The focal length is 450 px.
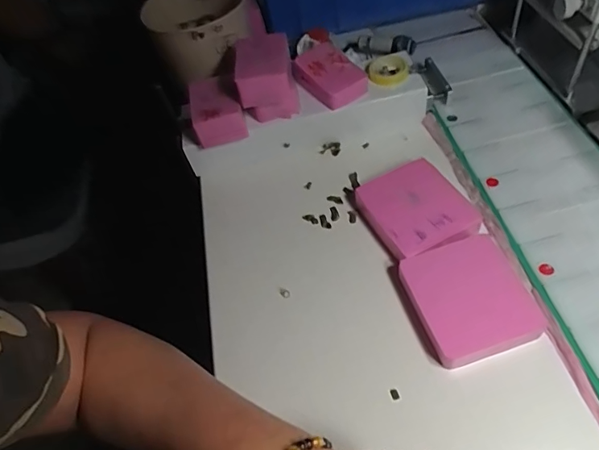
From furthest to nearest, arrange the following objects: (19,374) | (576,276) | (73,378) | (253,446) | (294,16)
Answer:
(294,16) > (576,276) > (73,378) > (19,374) > (253,446)

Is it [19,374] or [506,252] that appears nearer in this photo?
[19,374]

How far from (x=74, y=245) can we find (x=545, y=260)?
0.800 metres

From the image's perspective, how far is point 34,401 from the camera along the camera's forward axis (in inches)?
10.28

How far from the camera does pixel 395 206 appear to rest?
39.5cm

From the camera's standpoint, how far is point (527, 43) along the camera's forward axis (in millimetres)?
571

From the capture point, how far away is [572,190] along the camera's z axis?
39.5 centimetres

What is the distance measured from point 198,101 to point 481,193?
0.931ft

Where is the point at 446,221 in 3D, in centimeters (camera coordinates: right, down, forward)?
(12.4, -0.3, 38.3)

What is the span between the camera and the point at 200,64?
52.2 centimetres

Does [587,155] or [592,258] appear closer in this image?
[592,258]

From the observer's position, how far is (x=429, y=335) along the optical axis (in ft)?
1.092

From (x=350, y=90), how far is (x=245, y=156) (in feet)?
0.421

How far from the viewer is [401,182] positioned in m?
0.412

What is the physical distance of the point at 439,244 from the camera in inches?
14.72

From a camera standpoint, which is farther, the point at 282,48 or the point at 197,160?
the point at 197,160

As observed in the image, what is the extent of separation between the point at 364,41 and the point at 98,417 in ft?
1.552

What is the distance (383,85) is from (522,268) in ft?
0.734

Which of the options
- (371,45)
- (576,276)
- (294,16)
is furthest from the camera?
(294,16)

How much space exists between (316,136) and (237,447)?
32.7cm

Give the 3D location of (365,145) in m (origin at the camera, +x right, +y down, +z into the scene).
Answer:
(0.069, -0.084, 0.479)

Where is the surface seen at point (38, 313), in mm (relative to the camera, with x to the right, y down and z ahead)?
(-172, 58, 298)

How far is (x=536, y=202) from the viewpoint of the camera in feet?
1.295
